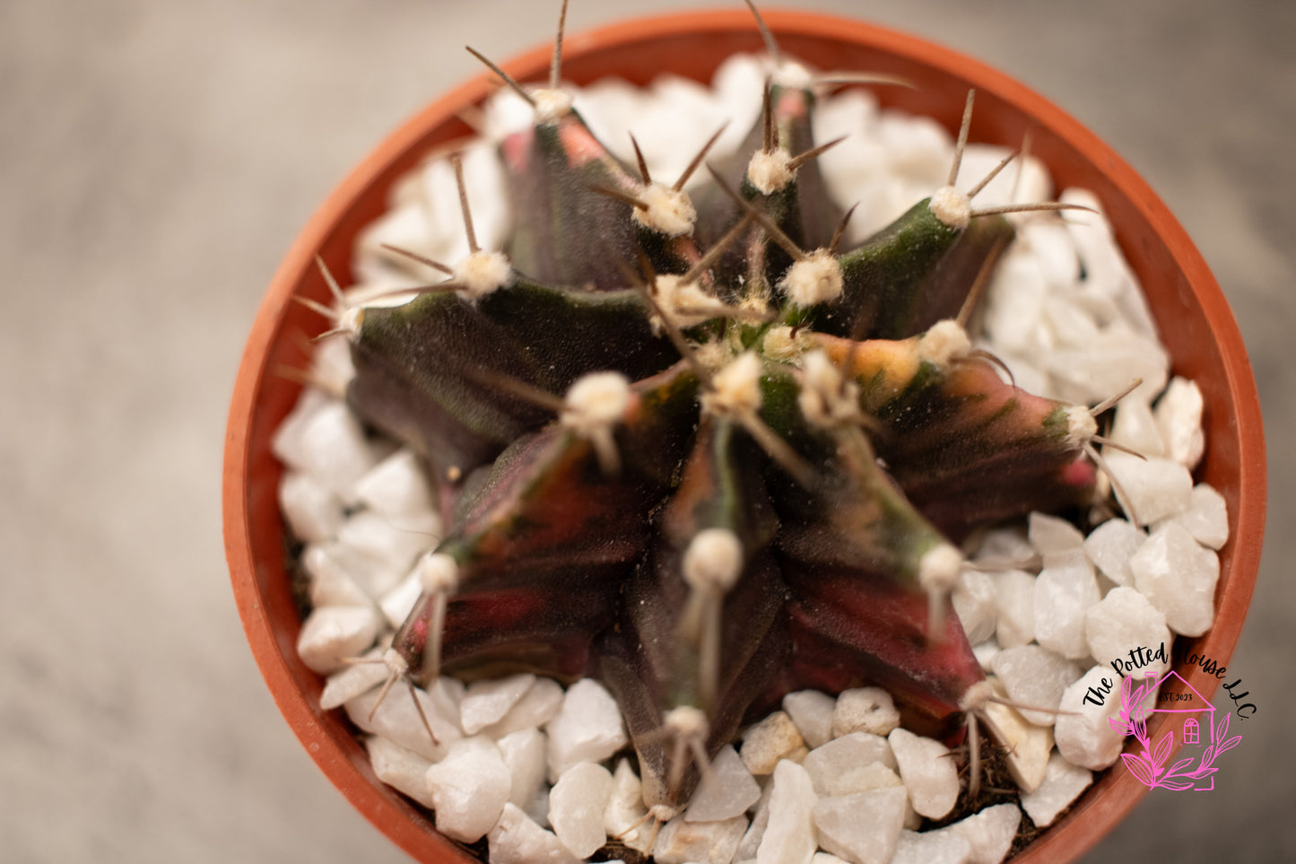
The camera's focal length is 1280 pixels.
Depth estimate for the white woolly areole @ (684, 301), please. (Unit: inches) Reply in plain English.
In this image, the depth of the white woolly areole @ (684, 301) is roughly 3.6 inches.
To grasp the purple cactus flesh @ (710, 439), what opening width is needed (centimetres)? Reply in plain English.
The true width of the purple cactus flesh @ (710, 439) is 5.6 centimetres.
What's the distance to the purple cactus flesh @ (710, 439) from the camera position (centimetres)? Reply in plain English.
The distance from the camera to the purple cactus flesh @ (710, 439) is 8.8 centimetres.
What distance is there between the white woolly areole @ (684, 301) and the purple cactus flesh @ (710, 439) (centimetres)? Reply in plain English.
The white woolly areole @ (684, 301) and the purple cactus flesh @ (710, 439) sit about 1.1 centimetres from each other.
